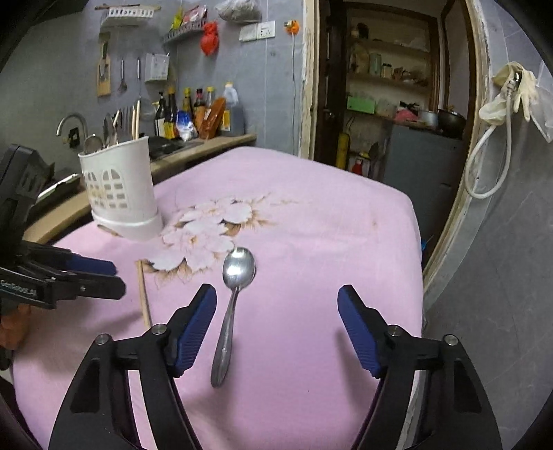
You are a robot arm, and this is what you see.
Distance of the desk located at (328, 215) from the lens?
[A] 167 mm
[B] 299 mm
[B] 299 mm
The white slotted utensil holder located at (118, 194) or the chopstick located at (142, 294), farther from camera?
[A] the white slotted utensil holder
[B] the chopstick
[A] the white slotted utensil holder
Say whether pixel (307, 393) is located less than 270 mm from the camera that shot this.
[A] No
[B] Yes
[B] Yes
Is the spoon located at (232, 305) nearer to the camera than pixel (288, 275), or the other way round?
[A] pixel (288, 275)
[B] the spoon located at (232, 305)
[B] the spoon located at (232, 305)
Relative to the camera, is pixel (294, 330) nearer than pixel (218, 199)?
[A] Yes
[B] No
[A] Yes
